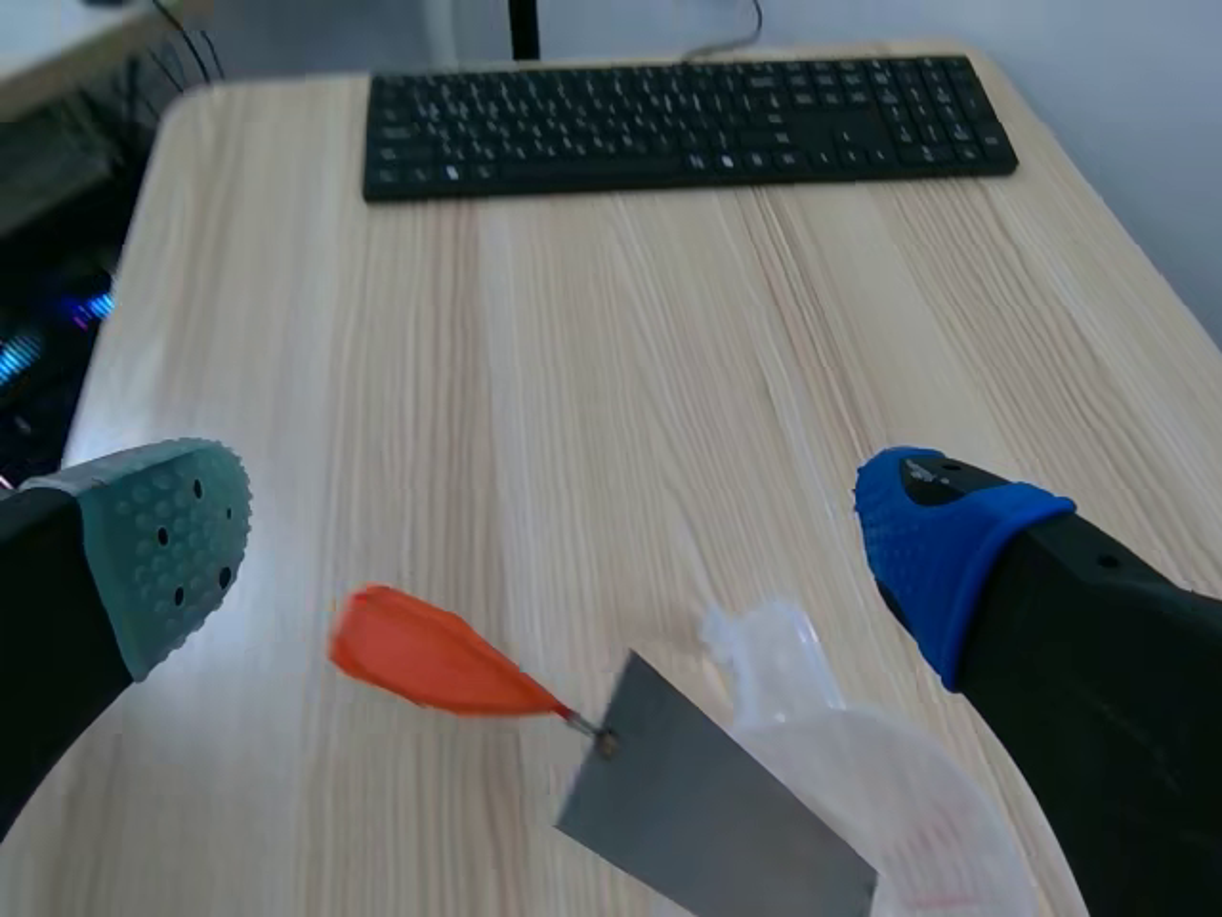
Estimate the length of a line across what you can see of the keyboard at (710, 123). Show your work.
Physical size ~ 41.0 cm
Opposite edges: (367, 138), (992, 112)
Size in pixels = sqrt((992 - 367)**2 + (138 - 112)**2) = 626 px
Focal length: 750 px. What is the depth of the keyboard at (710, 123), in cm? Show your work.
Depth = focal length * physical size / size in pixels = 750 * 41.0 / 626 = 49.1 cm
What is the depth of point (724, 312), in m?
0.41
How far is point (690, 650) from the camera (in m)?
0.31
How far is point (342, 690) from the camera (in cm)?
29.3
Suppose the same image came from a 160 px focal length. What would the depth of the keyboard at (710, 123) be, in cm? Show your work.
Depth = focal length * physical size / size in pixels = 160 * 41.0 / 626 = 10.5 cm
